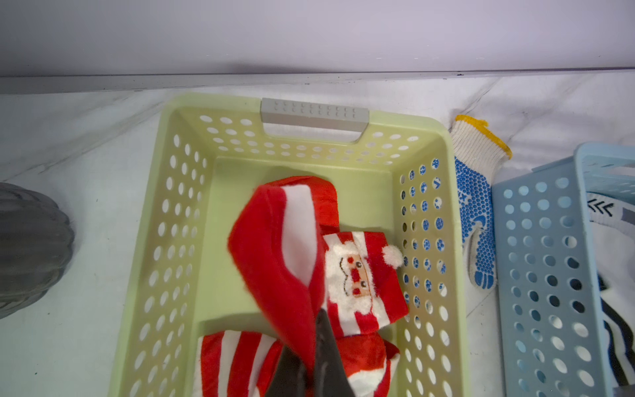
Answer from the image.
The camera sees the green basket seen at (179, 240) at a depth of 17.1 centimetres.
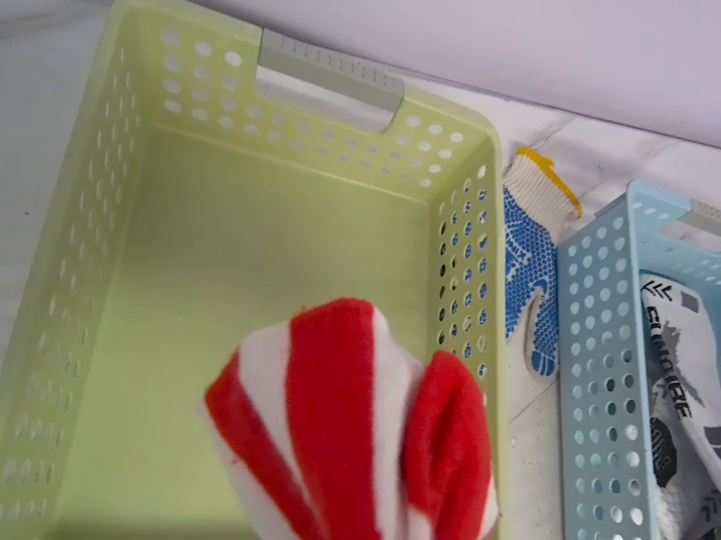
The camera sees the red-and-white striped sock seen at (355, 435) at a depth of 7.8 centimetres.
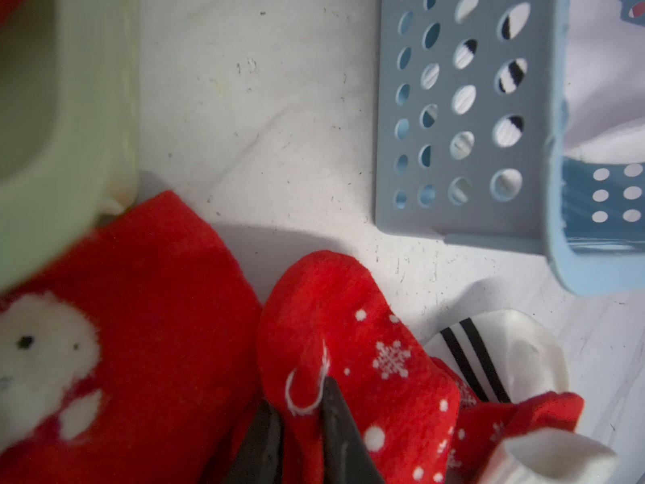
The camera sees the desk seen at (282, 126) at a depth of 12.5 centimetres.
